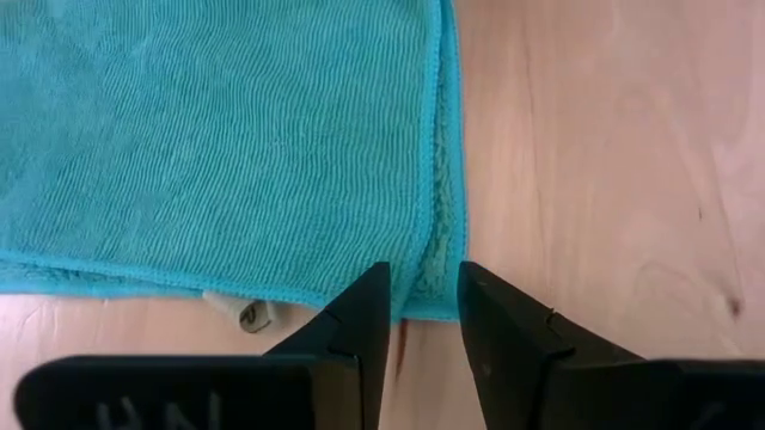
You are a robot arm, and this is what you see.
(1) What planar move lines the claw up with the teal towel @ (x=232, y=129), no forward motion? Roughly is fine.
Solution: 7 centimetres to the left and 4 centimetres up to line up with the teal towel.
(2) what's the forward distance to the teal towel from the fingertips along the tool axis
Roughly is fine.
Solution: Roughly 6 centimetres ahead of the tips.
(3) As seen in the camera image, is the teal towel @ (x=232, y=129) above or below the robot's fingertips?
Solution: In the camera image, the teal towel @ (x=232, y=129) is above the robot's fingertips.
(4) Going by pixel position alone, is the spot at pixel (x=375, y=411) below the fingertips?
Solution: Yes.
